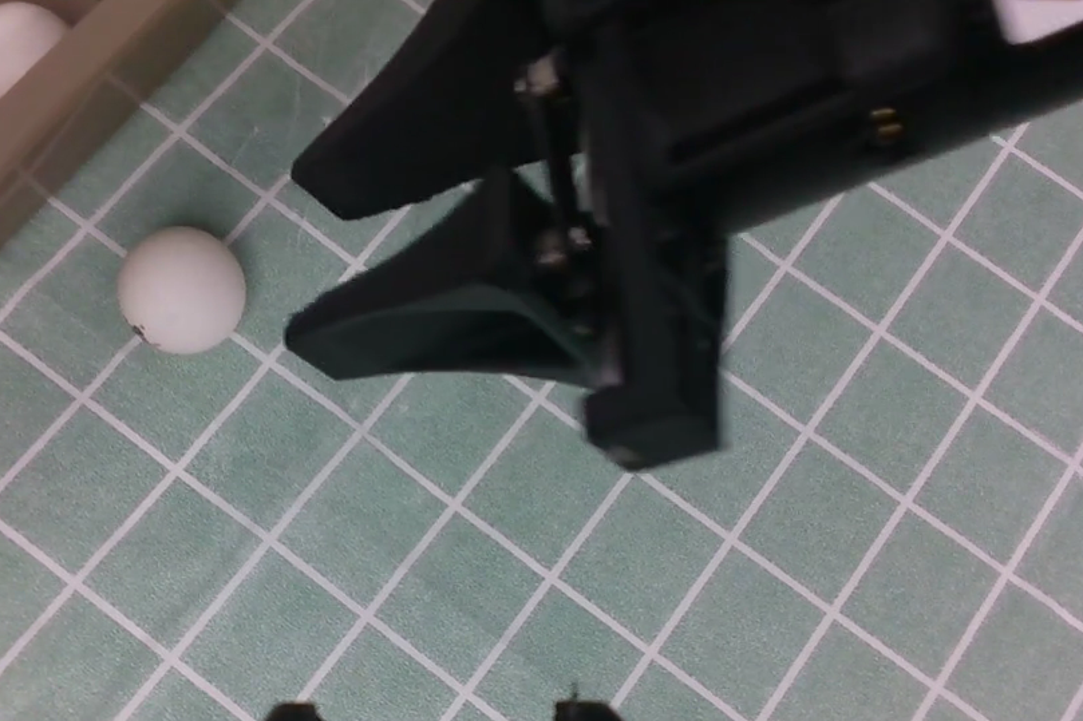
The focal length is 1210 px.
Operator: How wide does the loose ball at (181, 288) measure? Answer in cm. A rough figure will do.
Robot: about 4cm
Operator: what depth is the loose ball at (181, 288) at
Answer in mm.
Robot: about 368mm
